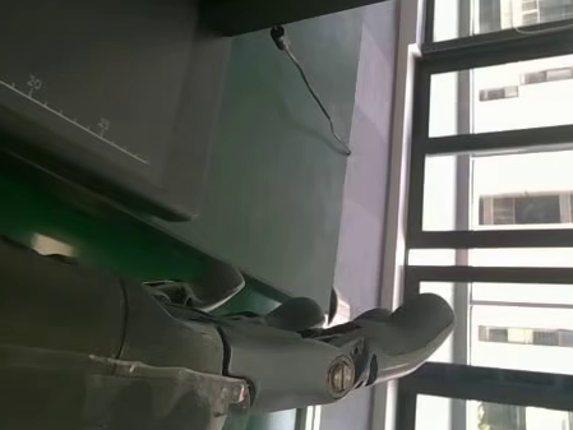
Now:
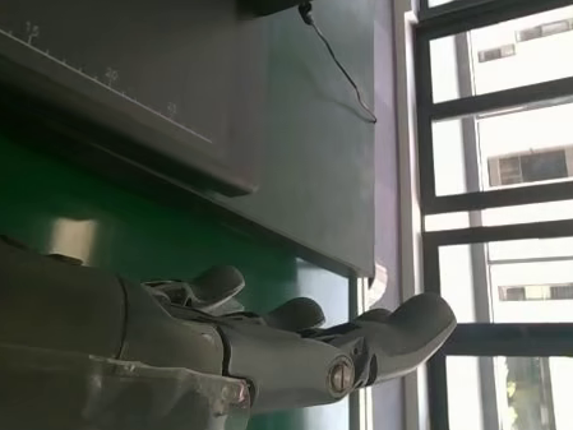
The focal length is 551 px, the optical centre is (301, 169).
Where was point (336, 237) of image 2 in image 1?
[291, 269]
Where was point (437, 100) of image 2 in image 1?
[433, 134]
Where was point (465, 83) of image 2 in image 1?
[463, 120]
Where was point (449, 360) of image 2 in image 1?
[421, 399]
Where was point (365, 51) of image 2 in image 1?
[346, 81]
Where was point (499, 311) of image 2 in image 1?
[477, 353]
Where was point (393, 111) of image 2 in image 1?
[387, 141]
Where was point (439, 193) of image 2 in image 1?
[426, 228]
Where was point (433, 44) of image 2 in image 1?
[434, 78]
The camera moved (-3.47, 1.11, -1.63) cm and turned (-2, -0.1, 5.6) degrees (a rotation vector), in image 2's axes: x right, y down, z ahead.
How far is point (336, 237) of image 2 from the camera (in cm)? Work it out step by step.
In image 1: (291, 269)
Lens distortion: small
With the camera's turn undone = (291, 269) rotated by (2, 0.1, -5.6) degrees = (301, 250)
Shift in x = 301 - 336 = -35 px
Pixels from centre = 301 - 301 = 0 px
Depth = (focal length * move right - pixels from centre * move ahead) / shift = (551 * (-3.47) - 0 * (-1.63)) / (-35) = (-1911.97 - 0) / (-35) = -1911.97 / (-35) = 54.6 cm
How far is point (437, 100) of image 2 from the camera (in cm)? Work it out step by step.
In image 1: (433, 134)
Lens distortion: small
With the camera's turn undone = (433, 134) rotated by (2, 0.1, -5.6) degrees = (429, 102)
Shift in x = 429 - 437 = -8 px, too small to triangulate
Depth ≈ 264.0 cm
